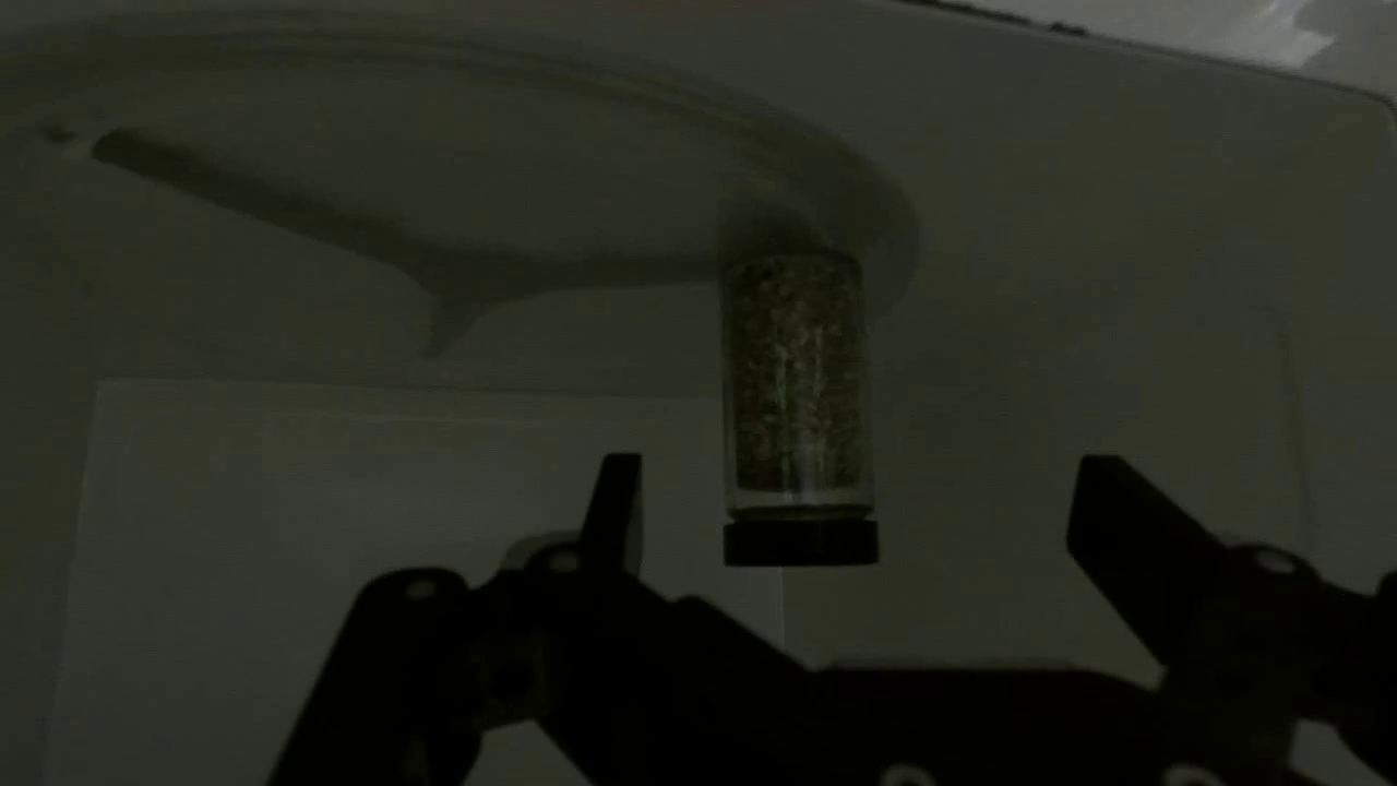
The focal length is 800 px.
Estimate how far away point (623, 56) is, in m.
0.14
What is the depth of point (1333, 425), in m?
0.19
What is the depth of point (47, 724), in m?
0.35
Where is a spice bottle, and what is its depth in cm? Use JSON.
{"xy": [799, 378], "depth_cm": 21.9}
